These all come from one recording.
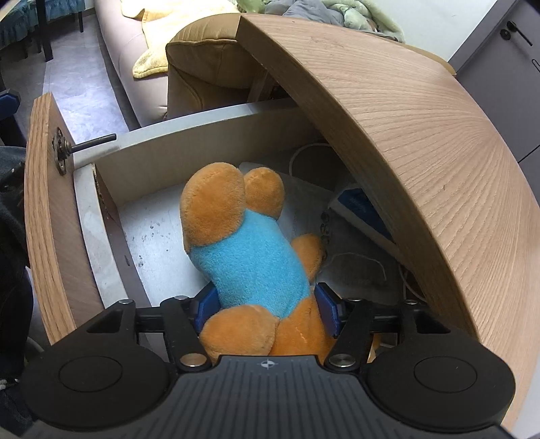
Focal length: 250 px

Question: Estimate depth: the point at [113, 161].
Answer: 0.139 metres.

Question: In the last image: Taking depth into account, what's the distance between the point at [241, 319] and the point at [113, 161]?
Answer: About 0.128 metres, straight-line.

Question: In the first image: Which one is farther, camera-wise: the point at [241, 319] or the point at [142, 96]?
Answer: I think the point at [142, 96].

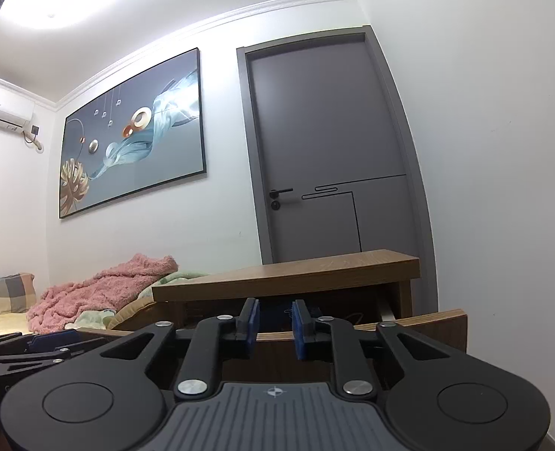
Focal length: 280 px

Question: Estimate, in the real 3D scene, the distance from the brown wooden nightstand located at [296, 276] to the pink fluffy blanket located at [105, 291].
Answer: Estimated: 1.078 metres.

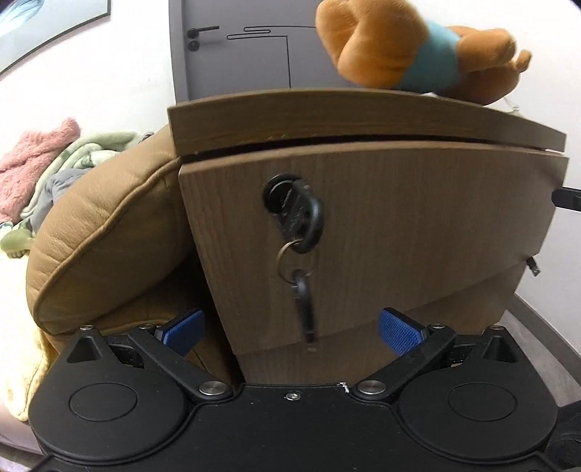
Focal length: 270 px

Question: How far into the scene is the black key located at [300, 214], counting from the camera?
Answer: Somewhere near 0.110 metres.

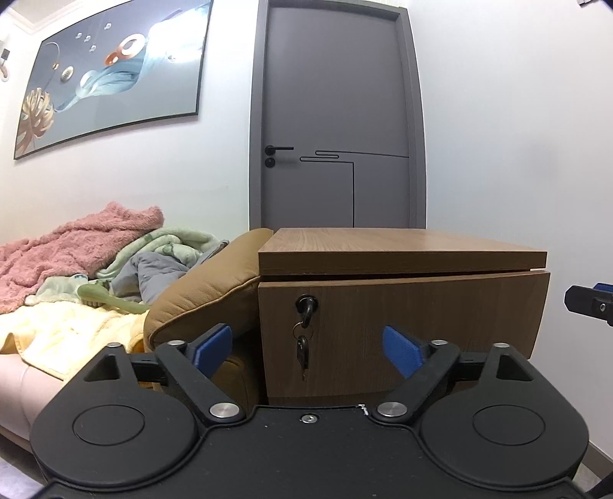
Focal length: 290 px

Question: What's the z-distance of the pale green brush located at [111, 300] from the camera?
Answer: That's 0.543 metres.

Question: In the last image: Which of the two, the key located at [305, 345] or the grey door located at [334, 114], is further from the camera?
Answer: The grey door is further.

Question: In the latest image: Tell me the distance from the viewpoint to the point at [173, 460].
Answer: About 0.040 metres.

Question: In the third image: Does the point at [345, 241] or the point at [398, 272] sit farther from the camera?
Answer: Looks like the point at [398, 272].

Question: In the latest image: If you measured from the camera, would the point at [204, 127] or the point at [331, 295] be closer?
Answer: The point at [331, 295] is closest.

